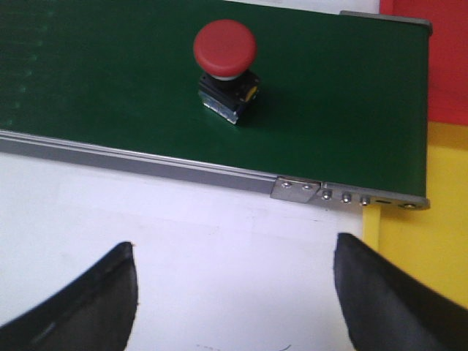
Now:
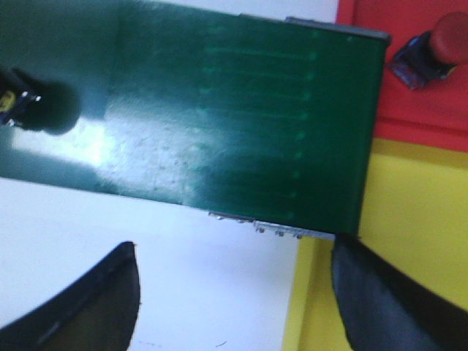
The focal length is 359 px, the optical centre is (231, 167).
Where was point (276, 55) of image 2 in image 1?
[333, 40]
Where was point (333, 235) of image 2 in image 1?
[404, 195]
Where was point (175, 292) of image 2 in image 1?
[234, 284]
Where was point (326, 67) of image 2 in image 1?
[378, 48]
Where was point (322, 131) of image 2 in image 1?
[381, 100]
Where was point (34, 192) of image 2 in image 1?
[100, 182]
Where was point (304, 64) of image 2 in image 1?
[358, 46]
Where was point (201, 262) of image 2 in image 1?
[260, 253]
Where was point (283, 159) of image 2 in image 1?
[346, 125]
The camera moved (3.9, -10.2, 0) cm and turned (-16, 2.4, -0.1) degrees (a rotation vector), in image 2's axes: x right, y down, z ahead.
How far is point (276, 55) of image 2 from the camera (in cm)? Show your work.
Same point in image 1: (333, 40)
Lens distortion: small
Corrected for the turn = (333, 40) rotated by (16, -2.4, 0.1) degrees = (332, -86)
Shift in y = -86 − 55 = -141 px
Pixels from centre = -86 − 167 = -253 px
Depth = (focal length × move down − pixels from centre × move ahead) / shift = (359 × (-10.2) − (-253) × 0) / (-141) = (-3661.8 − 0) / (-141) = -3661.8 / (-141) = 26.0 cm
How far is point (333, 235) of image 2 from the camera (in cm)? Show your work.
Same point in image 1: (404, 195)
Lens distortion: small
Corrected for the turn = (404, 195) rotated by (16, -2.4, 0.1) degrees = (389, 94)
Shift in y = 94 − 235 = -141 px
Pixels from centre = 94 − 167 = -73 px
Depth = (focal length × move down − pixels from centre × move ahead) / shift = (359 × (-10.2) − (-73) × 0) / (-141) = (-3661.8 − 0) / (-141) = -3661.8 / (-141) = 26.0 cm
